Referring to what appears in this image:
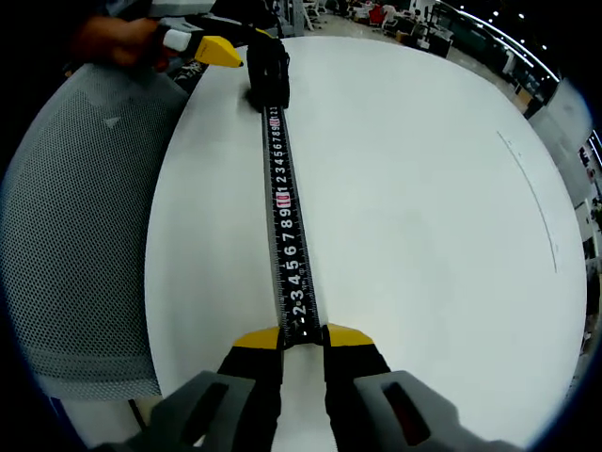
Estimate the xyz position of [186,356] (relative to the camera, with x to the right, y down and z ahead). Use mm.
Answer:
(-96, 101, 118)

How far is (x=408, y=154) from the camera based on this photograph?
17.9 cm

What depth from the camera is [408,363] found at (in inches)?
4.46

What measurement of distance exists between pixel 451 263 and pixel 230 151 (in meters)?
0.240

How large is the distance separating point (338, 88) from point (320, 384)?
1.098 feet

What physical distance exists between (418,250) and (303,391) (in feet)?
0.463

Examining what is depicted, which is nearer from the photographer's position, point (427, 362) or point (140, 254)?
point (427, 362)

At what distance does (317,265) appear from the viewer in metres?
0.143

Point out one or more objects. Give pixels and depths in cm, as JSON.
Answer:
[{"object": "blade", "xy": [280, 188], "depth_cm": 15.6}]

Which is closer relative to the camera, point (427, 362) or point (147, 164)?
point (427, 362)

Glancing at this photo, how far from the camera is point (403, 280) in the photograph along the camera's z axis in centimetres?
13.7

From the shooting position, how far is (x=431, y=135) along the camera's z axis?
193 millimetres

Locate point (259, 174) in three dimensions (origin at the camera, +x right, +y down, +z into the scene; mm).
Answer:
(-41, -53, 173)

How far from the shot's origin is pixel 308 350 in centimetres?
12.0

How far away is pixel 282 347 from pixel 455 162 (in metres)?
0.257

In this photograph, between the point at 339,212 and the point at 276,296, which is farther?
the point at 339,212

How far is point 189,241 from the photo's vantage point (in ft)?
0.500

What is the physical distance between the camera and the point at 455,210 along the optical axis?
15.6 centimetres
